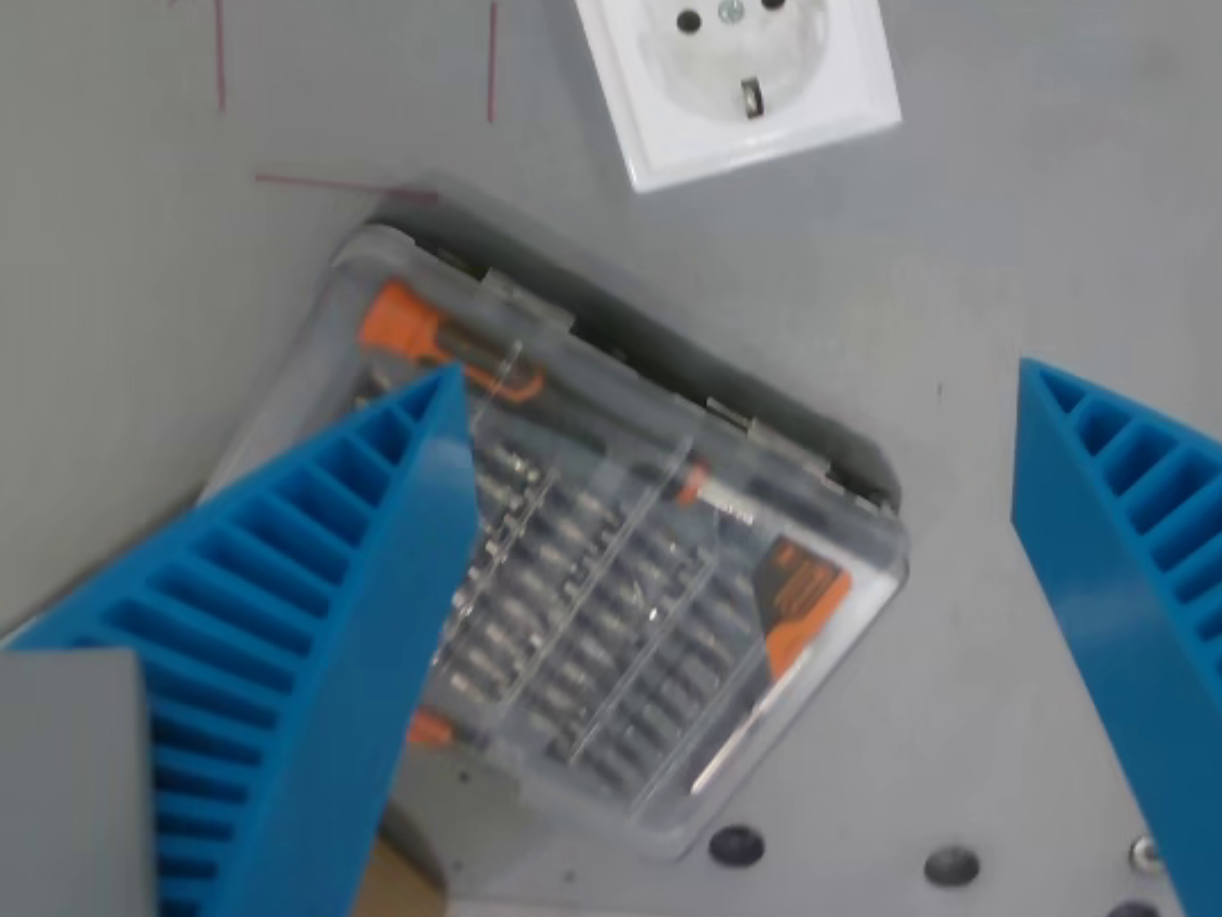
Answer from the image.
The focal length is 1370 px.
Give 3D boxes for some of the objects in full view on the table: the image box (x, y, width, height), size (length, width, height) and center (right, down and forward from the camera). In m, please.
clear plastic screwdriver set: [210, 226, 697, 629], [0.168, 0.131, 0.026], [-0.019, 0.026, 0.388] m

